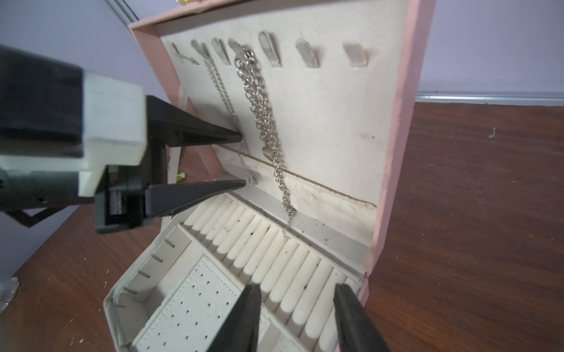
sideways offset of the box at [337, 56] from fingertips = right 23 mm
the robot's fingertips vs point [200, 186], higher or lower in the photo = lower
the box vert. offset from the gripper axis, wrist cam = up 94 mm
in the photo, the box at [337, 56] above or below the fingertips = above
